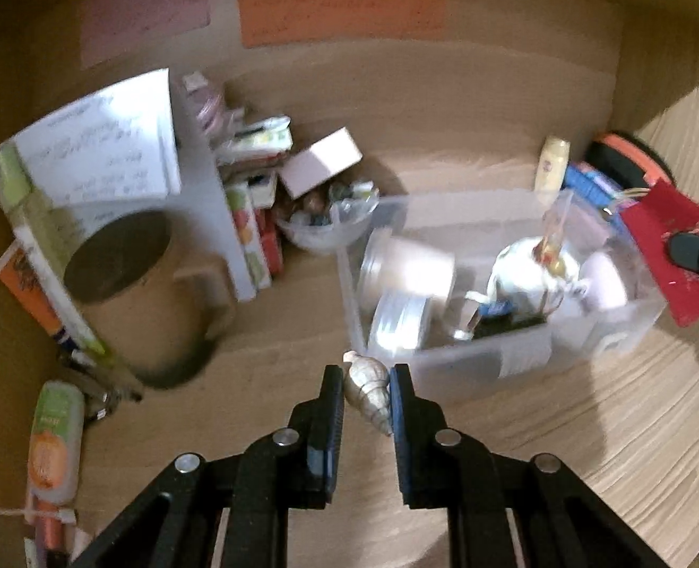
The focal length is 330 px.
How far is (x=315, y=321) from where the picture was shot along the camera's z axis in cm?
26.7

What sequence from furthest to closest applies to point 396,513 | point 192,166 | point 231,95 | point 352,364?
point 231,95 > point 192,166 > point 396,513 > point 352,364

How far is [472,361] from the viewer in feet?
0.529

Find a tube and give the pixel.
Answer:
[53,442]

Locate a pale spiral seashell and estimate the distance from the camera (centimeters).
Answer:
[367,392], 11.3 centimeters

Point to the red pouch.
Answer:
(661, 237)

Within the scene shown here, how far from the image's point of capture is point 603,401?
0.184 meters

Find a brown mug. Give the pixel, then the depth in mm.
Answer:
[140,290], 163 mm

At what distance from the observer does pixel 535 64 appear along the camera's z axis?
0.287 metres

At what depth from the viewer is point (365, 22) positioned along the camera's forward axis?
0.243m

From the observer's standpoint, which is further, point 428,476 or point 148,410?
point 148,410

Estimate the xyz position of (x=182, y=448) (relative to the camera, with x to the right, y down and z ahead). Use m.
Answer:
(-0.119, 0.113, 0.186)

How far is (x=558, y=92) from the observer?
0.315 metres

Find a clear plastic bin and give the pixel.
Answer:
(422, 366)

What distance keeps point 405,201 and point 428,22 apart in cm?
20.6

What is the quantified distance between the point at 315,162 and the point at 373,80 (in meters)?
0.117

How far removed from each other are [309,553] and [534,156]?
19.71 inches

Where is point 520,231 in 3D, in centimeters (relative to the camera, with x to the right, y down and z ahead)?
(17.6, -5.5, 30.0)

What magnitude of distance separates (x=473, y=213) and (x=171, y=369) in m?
0.284

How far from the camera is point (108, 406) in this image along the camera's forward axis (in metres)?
0.201

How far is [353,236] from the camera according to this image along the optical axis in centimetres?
26.6

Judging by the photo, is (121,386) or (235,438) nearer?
(235,438)
